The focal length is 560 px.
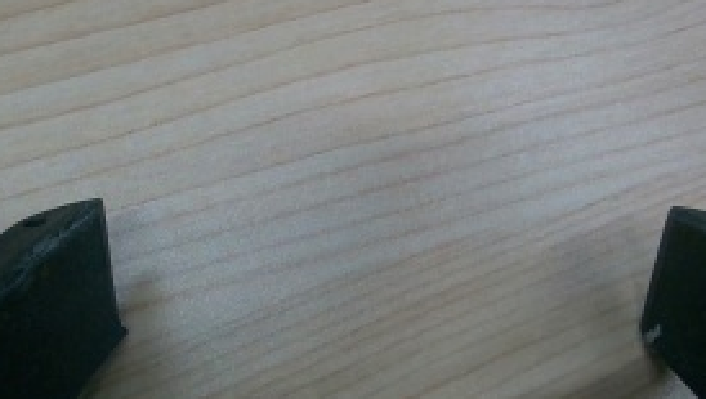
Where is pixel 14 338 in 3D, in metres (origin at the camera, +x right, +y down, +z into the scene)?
(-0.039, 0.016, 0.062)

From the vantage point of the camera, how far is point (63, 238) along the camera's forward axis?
0.071m

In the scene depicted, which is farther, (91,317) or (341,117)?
(341,117)

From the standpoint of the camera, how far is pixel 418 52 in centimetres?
12.3

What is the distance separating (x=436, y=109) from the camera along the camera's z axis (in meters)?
0.117

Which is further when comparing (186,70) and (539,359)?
(186,70)

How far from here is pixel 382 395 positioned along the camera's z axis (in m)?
0.092

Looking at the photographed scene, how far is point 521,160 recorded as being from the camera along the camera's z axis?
0.112 metres

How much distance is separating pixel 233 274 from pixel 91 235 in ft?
0.093

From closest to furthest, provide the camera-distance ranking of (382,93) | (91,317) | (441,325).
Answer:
(91,317) < (441,325) < (382,93)

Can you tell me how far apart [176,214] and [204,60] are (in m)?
0.036

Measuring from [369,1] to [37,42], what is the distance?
0.243 ft

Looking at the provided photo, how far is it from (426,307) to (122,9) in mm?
93

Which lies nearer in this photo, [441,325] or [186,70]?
[441,325]

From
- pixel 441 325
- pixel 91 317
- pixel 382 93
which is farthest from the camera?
pixel 382 93

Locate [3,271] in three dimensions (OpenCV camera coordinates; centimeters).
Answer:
(-4.1, 0.8, 6.3)

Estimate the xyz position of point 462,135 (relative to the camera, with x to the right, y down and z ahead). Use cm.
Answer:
(2.2, -1.3, 11.4)

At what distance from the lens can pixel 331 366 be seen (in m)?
0.093

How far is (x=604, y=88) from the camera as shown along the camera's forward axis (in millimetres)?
121

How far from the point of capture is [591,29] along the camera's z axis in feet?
0.420

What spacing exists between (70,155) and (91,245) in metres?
0.039

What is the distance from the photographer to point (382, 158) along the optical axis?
111 millimetres

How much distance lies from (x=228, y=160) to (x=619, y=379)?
0.263 feet
